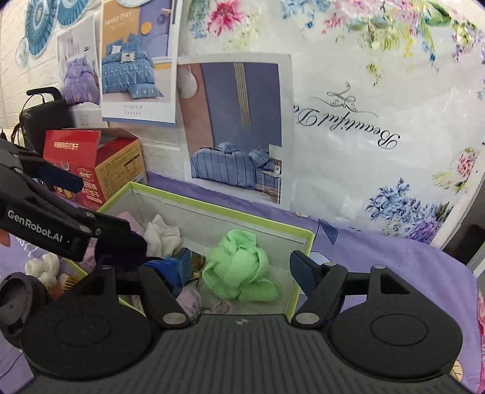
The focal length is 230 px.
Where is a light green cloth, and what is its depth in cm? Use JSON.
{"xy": [236, 270], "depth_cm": 24.8}
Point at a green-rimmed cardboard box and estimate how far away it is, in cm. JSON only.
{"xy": [202, 223], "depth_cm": 30.3}
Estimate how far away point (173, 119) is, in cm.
32.4
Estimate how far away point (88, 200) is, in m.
0.371
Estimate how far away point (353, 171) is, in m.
0.291
